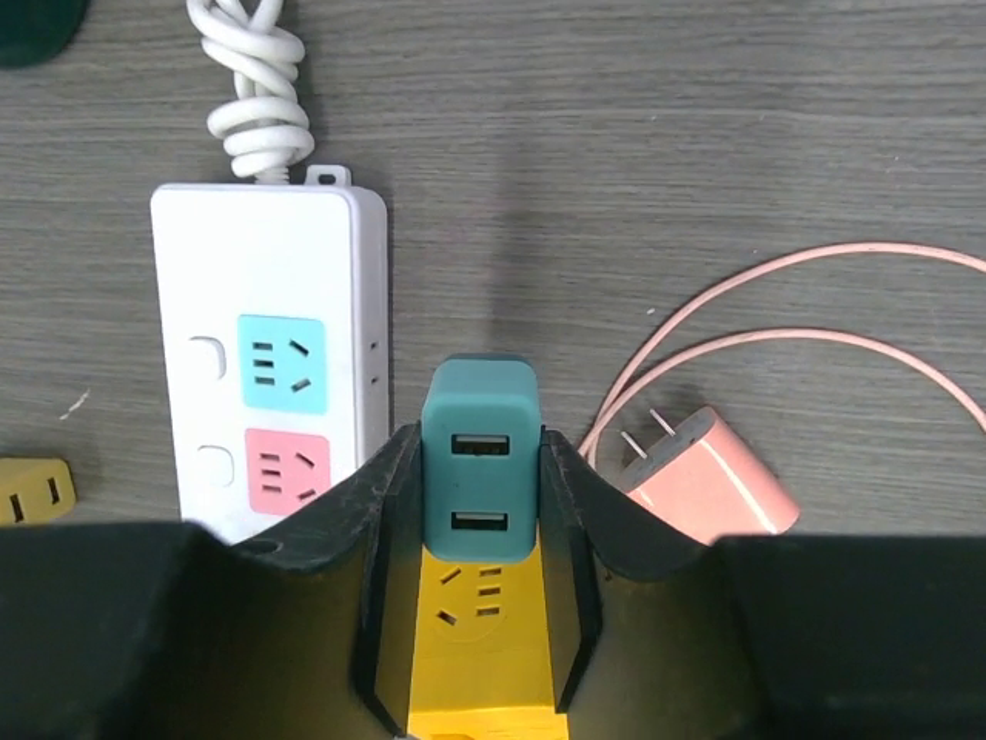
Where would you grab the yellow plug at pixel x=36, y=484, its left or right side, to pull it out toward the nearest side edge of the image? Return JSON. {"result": "left"}
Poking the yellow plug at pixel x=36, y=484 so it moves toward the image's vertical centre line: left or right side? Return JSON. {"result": "left"}
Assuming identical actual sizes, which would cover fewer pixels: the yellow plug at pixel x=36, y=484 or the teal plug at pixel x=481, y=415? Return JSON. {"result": "the yellow plug"}
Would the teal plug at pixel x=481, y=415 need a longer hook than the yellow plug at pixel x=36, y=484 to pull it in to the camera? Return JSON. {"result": "no"}
